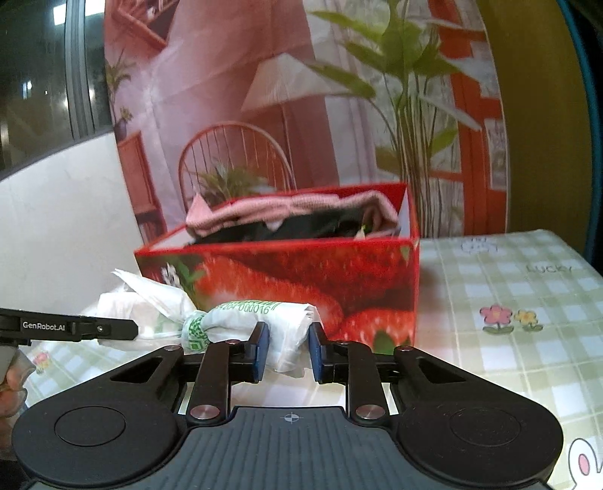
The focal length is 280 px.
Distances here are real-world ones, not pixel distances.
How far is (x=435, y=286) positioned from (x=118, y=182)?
127.6 cm

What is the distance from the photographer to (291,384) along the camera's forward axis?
9.68 inches

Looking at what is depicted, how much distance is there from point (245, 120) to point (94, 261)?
94.6cm

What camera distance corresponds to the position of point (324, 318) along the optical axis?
237mm

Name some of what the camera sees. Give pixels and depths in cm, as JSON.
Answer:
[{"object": "dark fabric", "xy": [301, 227], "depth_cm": 29.2}]

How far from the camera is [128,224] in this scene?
1.142 metres

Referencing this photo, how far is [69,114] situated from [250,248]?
1.478 m

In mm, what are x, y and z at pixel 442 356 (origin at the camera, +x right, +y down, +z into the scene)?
(150, 90, 232)

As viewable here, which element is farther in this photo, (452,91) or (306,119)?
(306,119)

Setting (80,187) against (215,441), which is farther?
(80,187)

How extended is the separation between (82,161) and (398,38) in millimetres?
1264

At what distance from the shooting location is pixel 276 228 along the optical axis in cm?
31.7

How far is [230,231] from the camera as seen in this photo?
1.172 ft

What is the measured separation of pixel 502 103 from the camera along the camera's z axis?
0.374 m

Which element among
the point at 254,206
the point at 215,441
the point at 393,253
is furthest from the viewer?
the point at 254,206

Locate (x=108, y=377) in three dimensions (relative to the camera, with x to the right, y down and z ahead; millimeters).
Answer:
(-50, 32, 63)

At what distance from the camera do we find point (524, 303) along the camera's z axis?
251mm

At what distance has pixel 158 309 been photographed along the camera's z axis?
0.219m
